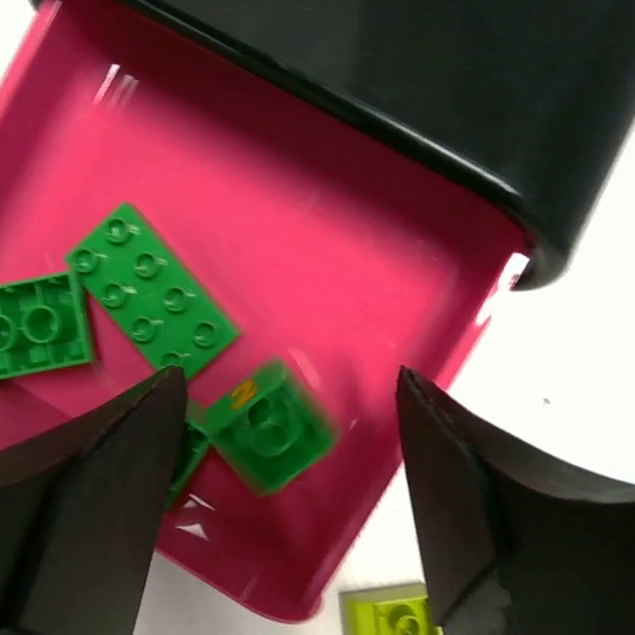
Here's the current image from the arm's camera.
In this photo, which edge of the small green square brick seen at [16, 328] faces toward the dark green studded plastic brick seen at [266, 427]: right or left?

right

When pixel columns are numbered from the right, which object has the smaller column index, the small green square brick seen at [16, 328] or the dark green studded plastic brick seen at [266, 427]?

the dark green studded plastic brick

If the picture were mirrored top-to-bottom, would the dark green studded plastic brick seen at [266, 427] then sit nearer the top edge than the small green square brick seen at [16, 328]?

yes

